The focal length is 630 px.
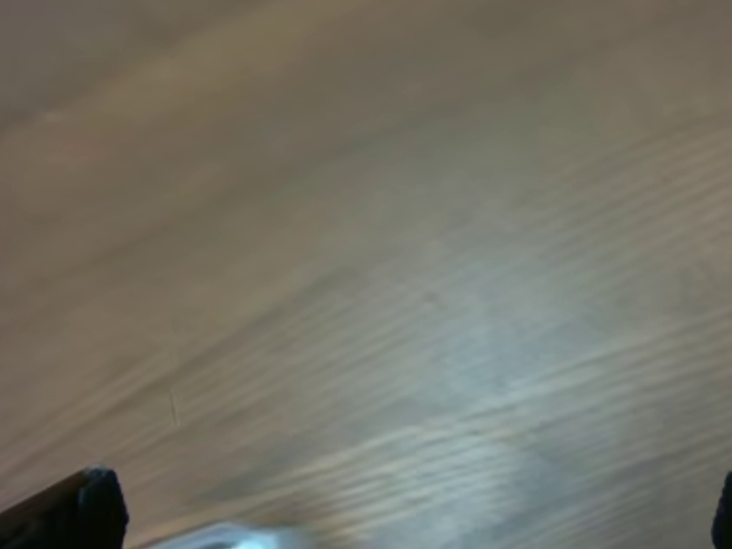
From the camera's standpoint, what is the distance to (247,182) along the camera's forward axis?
1.615 feet

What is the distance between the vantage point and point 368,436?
0.411 meters

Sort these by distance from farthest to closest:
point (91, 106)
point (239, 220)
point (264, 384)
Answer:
1. point (91, 106)
2. point (239, 220)
3. point (264, 384)

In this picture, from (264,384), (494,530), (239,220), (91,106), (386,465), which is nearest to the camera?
(494,530)

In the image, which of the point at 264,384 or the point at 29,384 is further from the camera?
the point at 29,384

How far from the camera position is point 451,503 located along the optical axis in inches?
15.16

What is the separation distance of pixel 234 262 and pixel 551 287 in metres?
0.232

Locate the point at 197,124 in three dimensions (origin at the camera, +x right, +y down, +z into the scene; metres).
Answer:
(-0.137, -0.123, 0.521)

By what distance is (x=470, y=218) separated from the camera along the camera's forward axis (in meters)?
0.434

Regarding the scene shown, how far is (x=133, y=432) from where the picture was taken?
45.8cm

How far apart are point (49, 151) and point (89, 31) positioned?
0.109 metres

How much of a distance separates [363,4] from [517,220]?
0.228 meters

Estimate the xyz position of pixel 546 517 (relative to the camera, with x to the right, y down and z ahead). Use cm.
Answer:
(10.9, 14.6, 36.8)

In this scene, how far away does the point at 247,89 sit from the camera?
51.8 cm

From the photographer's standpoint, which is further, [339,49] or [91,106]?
[91,106]

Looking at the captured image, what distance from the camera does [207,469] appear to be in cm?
43.5

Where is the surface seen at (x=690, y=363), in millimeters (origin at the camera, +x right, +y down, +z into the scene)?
(199, 54, 369)

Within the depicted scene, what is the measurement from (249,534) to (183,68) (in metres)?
0.377

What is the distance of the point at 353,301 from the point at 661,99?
0.843 feet

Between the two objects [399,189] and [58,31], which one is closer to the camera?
[399,189]

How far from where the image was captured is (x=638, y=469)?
0.361m

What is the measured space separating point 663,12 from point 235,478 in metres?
0.447

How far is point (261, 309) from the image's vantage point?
18.04 inches
